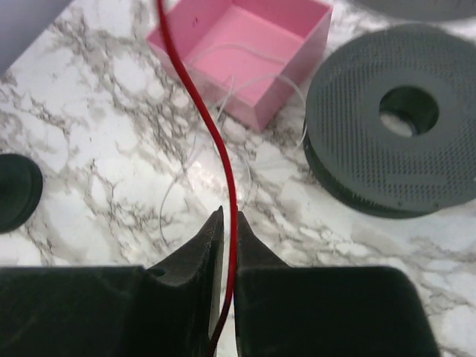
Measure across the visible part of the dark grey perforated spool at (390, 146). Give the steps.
Real size: about 20.2 cm
Endpoints: (390, 29), (390, 216)
Size in the image = 216 - 29 = 187 px
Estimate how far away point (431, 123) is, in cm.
29.0
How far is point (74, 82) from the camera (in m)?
0.45
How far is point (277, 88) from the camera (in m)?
0.33
